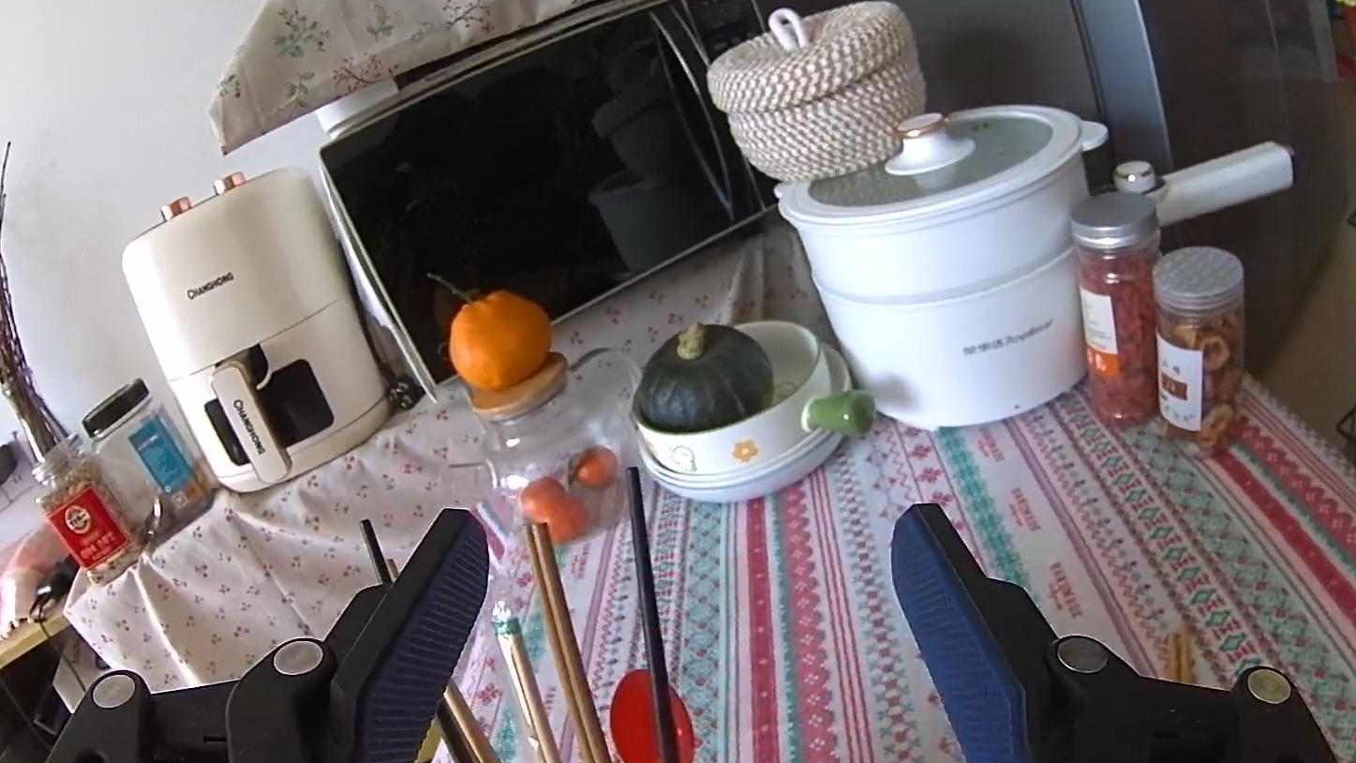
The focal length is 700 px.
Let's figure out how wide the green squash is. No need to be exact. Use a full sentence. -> In reality, the green squash is 10 cm wide.
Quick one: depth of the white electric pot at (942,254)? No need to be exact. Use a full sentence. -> From where the picture was taken, the white electric pot at (942,254) is about 41 cm away.
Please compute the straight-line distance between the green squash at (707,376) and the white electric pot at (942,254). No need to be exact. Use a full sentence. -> The distance from the green squash at (707,376) to the white electric pot at (942,254) is 19 cm.
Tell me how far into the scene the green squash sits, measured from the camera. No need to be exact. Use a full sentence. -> The estimated depth of the green squash from the camera is 49 cm.
